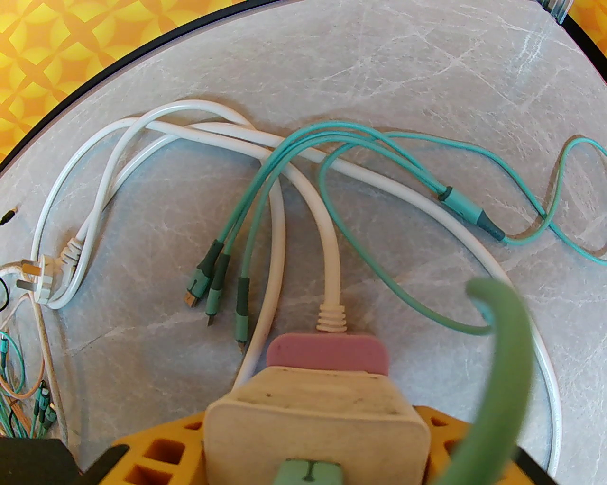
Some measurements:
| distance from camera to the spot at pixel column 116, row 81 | 21.4 centimetres |
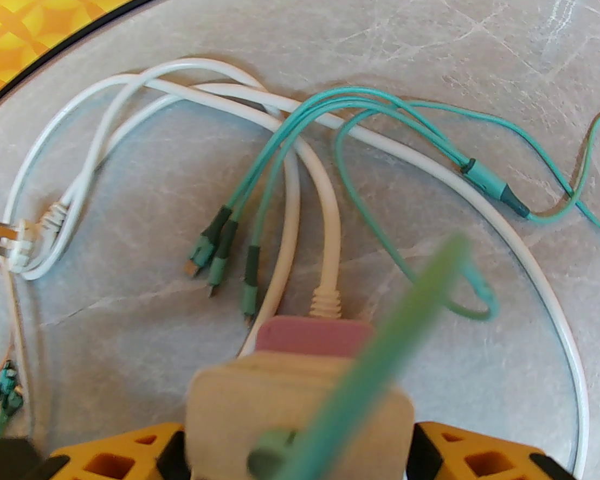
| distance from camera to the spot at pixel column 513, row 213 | 15.9 centimetres |
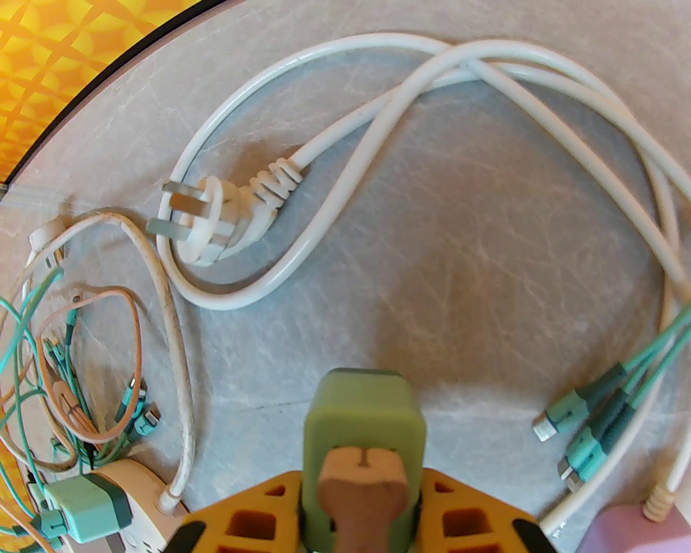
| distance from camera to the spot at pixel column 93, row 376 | 20.1 centimetres |
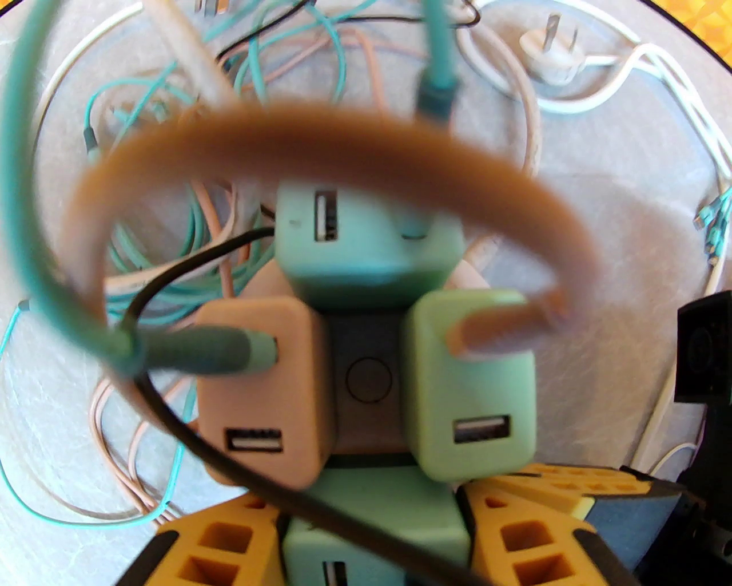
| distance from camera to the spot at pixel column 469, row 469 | 6.8 centimetres |
